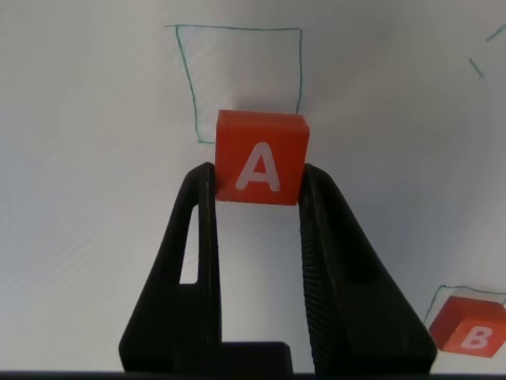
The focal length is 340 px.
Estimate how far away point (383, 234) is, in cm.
17.3
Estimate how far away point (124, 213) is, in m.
0.175
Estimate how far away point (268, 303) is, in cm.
19.9
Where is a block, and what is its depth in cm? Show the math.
Pixel: (260, 137)
Opposite edges: (215, 154), (304, 160)
Span in the image = √((304 − 215)² + (160 − 154)²) = 89 px
Physical span ≈ 2.9 cm
Distance from the camera = focal length × physical span ÷ span in the image = 340 × 2.9 ÷ 89 = 11.1 cm
